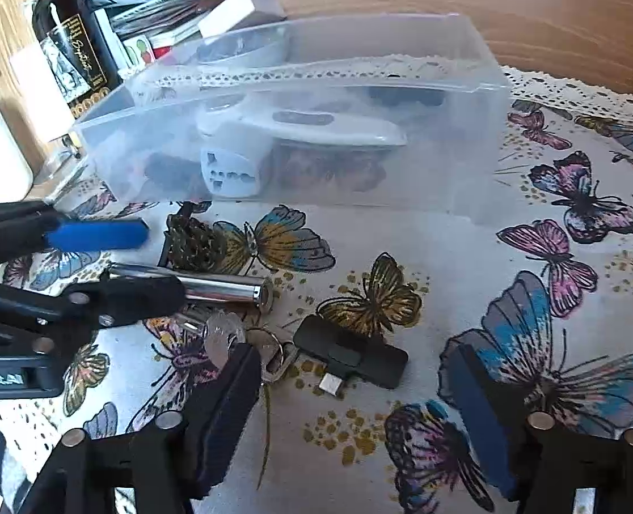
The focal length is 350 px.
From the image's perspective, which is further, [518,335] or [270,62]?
[270,62]

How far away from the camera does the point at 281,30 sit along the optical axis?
253 mm

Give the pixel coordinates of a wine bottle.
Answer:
[70,43]

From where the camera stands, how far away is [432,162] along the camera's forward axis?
0.491 feet

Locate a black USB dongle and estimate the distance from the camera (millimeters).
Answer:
[354, 351], 128 millimeters

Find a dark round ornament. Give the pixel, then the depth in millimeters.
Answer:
(191,243), 181 millimeters

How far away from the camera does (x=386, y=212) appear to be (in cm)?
17.7

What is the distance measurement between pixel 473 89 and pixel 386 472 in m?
0.143

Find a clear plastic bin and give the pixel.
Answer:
(480,127)

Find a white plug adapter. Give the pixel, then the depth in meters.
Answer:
(233, 169), 0.185 meters

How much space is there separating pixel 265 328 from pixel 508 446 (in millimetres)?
107

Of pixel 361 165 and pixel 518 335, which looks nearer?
pixel 518 335

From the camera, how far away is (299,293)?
0.154m

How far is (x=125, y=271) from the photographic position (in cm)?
17.5

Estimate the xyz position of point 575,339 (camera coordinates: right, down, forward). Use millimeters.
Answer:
(105, 34, 111)

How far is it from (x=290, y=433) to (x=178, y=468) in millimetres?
58

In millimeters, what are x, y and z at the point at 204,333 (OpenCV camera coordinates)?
(-48, 32, 142)

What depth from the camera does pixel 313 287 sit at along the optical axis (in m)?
0.155

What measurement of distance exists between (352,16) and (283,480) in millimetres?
298

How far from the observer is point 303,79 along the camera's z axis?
133mm

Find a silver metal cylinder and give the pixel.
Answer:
(229,289)

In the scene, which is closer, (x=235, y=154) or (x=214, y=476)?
(x=214, y=476)

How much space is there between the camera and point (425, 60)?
0.259 meters
